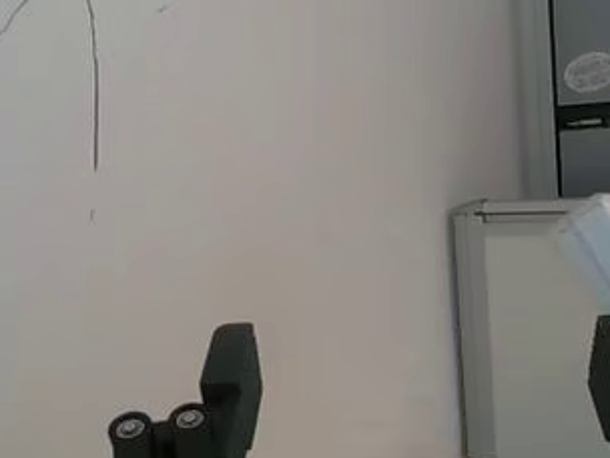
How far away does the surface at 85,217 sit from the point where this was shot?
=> Approximately 37.7 cm
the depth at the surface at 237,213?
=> Approximately 46.6 cm
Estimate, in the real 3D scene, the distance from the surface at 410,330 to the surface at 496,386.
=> Approximately 14.0 cm
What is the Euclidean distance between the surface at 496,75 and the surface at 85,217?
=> Approximately 56.1 cm
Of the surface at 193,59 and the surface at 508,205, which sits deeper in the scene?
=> The surface at 508,205
